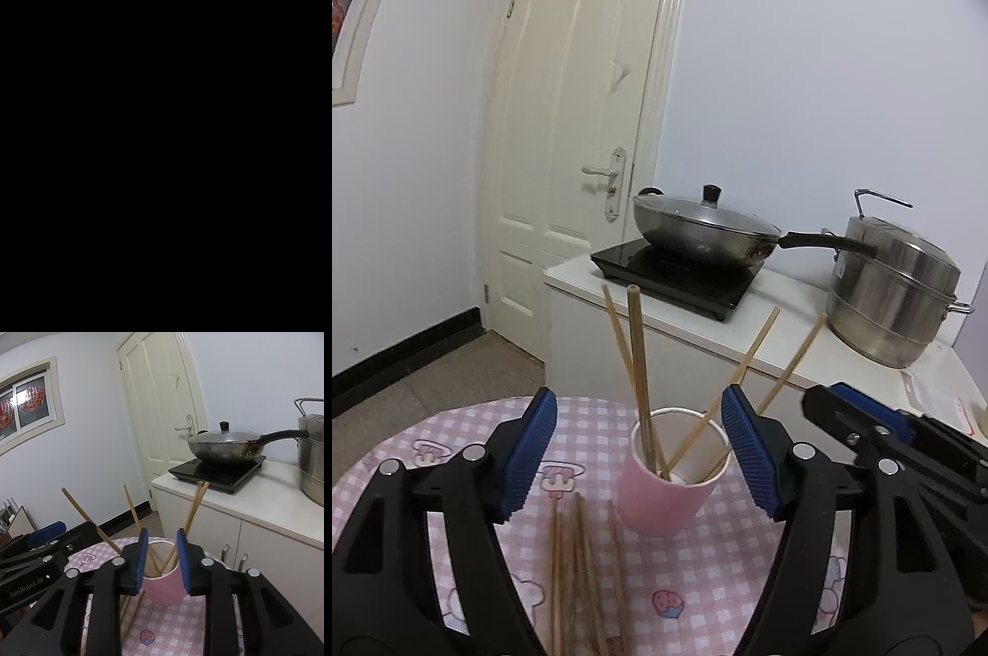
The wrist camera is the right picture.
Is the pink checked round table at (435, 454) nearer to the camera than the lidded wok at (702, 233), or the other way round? pink checked round table
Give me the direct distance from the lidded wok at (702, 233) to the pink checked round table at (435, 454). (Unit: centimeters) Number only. 50.5
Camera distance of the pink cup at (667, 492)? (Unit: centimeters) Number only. 20.0
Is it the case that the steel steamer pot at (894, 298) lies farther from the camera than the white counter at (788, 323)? Nope.
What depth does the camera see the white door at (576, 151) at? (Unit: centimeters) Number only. 95.0
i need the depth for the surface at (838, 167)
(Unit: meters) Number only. 0.640
